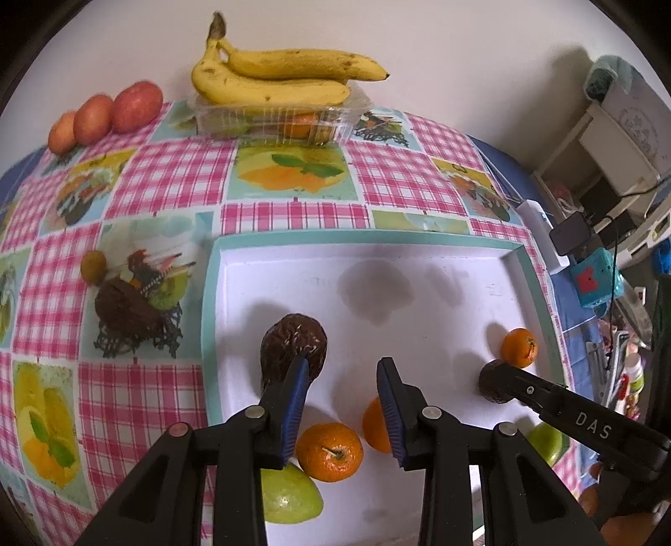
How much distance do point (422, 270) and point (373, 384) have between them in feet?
0.337

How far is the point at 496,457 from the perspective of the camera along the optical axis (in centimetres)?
5.4

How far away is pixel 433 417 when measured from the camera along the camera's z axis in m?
0.072

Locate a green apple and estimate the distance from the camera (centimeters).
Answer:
[289,496], 9.5 centimeters

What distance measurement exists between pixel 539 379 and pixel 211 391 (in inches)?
7.61

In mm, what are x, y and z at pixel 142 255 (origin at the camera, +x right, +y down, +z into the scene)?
(-153, -31, 155)

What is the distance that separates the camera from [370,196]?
0.221 m

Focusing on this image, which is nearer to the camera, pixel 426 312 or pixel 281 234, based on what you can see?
pixel 281 234

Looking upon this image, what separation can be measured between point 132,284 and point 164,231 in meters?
0.049

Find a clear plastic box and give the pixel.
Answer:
(277,120)

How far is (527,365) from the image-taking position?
173mm

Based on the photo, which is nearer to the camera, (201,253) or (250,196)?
(201,253)

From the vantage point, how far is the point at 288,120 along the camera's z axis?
205 millimetres

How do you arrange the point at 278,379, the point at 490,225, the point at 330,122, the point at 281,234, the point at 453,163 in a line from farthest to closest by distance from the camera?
the point at 453,163, the point at 490,225, the point at 330,122, the point at 281,234, the point at 278,379

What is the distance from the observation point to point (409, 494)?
0.135 metres

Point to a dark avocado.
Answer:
[294,349]

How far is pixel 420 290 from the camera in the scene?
198 millimetres

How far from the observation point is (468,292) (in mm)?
211

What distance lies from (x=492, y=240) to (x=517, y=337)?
9.4 centimetres

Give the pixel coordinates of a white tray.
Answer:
[440, 269]

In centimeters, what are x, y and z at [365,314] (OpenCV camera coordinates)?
(1.7, 1.3, 17.8)
